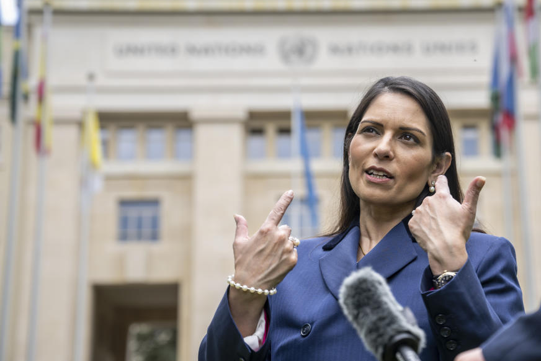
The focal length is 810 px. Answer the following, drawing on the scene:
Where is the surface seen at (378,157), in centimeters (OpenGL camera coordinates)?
(38, 8, -284)

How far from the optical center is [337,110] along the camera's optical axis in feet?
93.5

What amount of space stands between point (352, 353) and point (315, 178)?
26.2 metres

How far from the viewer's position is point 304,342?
260 cm

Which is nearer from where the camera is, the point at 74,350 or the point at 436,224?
the point at 436,224

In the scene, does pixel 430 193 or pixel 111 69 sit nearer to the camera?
pixel 430 193

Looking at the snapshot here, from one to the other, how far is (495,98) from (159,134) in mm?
12319

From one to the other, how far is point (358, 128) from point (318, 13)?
1049 inches

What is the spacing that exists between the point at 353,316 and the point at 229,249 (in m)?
25.8

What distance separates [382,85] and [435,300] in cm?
97

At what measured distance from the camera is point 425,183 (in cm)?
290

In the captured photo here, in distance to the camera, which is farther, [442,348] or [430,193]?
[430,193]

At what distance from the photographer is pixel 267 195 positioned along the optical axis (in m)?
28.8

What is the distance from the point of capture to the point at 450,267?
235 cm

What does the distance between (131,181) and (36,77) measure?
5.08 m

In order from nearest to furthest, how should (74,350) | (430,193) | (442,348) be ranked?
(442,348) → (430,193) → (74,350)

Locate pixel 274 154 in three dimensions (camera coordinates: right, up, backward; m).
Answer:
(0.15, 0.92, -29.27)

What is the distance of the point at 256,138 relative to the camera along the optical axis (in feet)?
96.9

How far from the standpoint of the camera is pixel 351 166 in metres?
2.96

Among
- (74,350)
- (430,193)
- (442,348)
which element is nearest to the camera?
(442,348)

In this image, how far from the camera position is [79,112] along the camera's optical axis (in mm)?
28470

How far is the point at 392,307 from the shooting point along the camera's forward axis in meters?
1.87

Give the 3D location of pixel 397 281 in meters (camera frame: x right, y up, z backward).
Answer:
(0.41, -0.33, -2.64)
